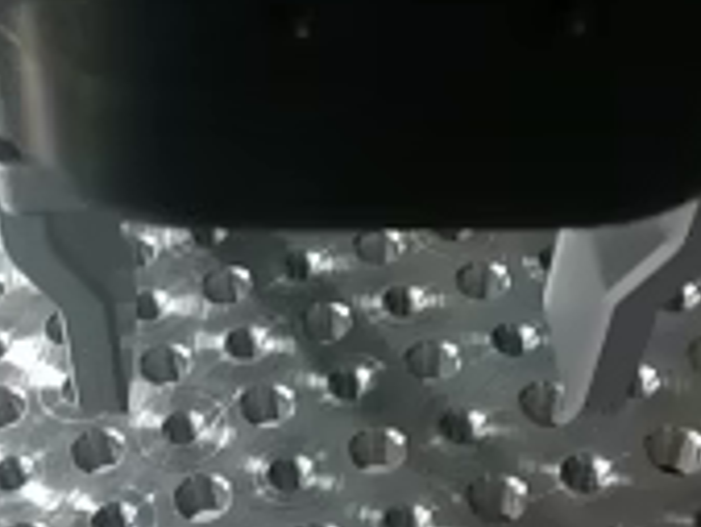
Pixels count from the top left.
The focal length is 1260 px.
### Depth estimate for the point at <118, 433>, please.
20.2 cm.

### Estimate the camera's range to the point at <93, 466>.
20.1 cm.

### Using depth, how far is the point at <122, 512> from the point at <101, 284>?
5.8 cm.

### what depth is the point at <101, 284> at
14.8 cm.

